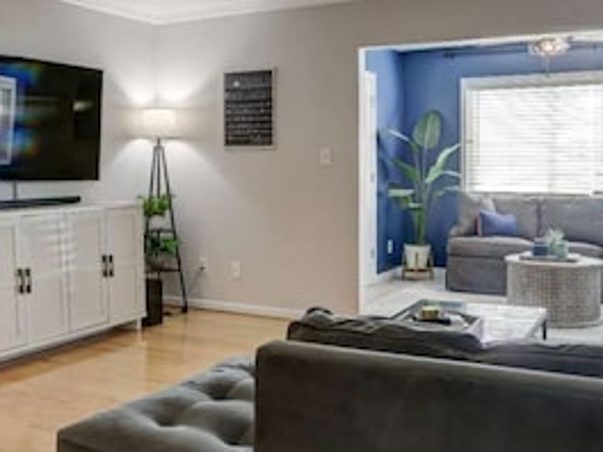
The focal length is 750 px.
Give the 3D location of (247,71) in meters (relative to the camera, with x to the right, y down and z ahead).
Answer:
(-0.42, -1.20, 5.71)

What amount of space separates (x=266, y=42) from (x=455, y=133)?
10.0ft

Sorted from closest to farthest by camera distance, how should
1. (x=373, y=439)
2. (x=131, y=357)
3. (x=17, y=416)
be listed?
(x=373, y=439)
(x=17, y=416)
(x=131, y=357)

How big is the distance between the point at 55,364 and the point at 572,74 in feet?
18.6

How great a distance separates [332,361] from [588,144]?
662 centimetres

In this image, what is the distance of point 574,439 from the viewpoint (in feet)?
4.82

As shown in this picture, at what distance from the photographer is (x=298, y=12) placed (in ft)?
18.1

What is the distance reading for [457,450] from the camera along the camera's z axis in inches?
61.6

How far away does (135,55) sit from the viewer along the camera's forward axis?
5859 millimetres

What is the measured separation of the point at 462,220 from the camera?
289 inches

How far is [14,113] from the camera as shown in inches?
182

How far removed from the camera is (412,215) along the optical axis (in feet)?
26.6

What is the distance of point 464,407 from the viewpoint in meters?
1.55

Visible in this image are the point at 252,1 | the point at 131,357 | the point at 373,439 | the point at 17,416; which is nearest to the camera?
the point at 373,439

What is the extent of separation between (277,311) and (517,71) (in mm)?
3791

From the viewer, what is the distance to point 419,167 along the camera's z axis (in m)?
8.05

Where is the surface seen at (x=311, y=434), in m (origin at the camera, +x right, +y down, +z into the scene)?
(0.02, 0.45, 1.71)

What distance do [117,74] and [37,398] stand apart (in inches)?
108

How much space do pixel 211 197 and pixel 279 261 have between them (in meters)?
0.77

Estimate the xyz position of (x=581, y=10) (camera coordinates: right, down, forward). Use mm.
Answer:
(1740, -1356, 4703)

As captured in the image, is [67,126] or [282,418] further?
[67,126]

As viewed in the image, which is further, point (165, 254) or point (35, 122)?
point (165, 254)

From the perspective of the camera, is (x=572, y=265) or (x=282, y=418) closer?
(x=282, y=418)
